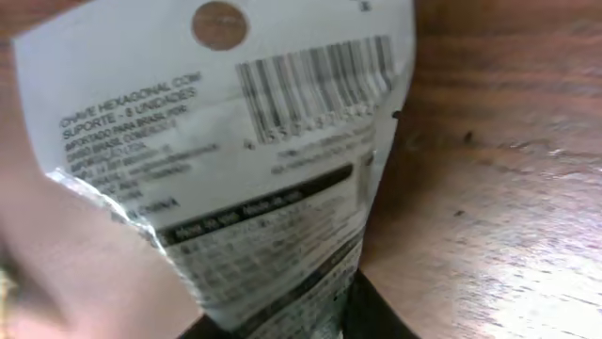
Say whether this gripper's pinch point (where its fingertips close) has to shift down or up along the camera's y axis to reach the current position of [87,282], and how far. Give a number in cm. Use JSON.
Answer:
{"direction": "down", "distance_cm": 3.0}

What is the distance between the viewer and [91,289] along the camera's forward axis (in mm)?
173

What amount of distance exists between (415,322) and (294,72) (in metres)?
0.08

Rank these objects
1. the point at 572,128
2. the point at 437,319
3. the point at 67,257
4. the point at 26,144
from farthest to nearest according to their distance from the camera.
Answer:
the point at 67,257 → the point at 26,144 → the point at 437,319 → the point at 572,128

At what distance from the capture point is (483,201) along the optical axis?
0.07 meters

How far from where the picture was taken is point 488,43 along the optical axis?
0.06 metres

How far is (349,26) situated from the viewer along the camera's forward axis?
70 millimetres

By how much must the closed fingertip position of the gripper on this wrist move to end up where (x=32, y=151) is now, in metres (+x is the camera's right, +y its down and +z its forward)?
(-0.124, -0.043, 0.047)

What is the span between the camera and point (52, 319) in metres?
0.21

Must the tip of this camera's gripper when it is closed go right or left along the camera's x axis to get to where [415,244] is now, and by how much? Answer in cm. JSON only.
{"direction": "right", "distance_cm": 3.3}

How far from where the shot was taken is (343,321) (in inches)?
3.07

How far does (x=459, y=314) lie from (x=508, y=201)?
3.8cm

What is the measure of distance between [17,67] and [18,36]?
0.01 meters

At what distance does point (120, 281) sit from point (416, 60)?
16.9cm

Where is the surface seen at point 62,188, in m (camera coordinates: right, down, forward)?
(-0.112, 0.010, 0.143)

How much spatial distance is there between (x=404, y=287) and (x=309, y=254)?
38 millimetres

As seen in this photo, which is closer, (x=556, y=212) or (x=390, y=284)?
(x=556, y=212)

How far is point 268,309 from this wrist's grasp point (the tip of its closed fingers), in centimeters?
2.7

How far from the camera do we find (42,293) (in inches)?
8.02

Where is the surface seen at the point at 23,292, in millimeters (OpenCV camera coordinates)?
(-195, 88, 216)

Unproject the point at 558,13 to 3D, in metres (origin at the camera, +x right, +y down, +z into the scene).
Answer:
(0.048, -0.028, 0.056)

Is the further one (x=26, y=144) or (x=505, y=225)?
(x=26, y=144)

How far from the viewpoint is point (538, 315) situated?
78 millimetres

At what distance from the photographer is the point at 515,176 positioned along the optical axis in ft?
0.22

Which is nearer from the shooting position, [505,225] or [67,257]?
[505,225]

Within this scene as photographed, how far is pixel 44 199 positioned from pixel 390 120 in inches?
6.86

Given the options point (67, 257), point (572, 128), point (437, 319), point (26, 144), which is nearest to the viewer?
point (572, 128)
